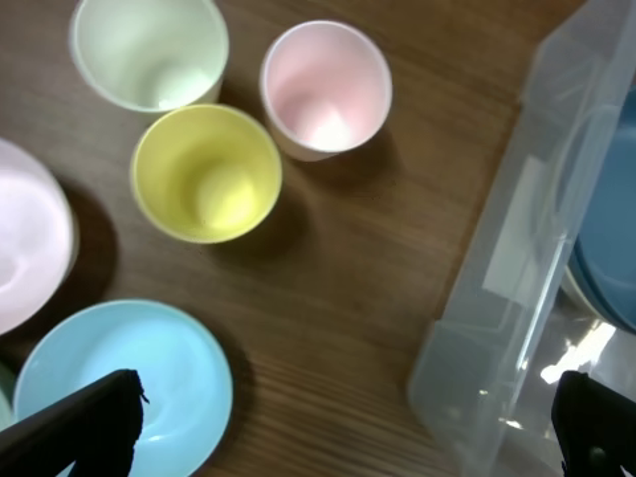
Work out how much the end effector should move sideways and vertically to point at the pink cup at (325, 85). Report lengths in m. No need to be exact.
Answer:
Left by 0.02 m, up by 0.03 m
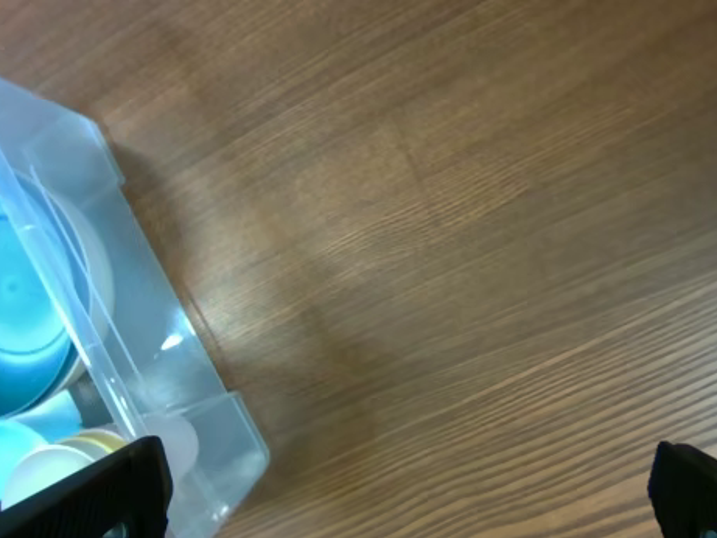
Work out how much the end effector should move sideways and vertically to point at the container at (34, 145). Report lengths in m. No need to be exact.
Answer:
Left by 0.27 m, up by 0.01 m
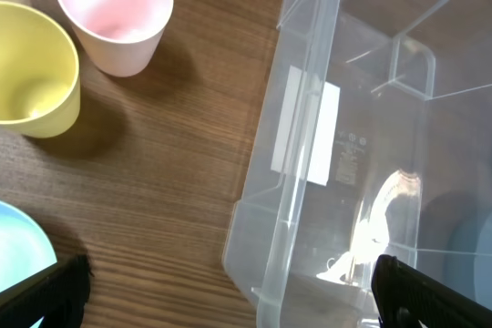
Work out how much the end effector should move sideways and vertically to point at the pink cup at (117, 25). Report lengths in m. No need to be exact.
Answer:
Left by 0.11 m, up by 0.07 m
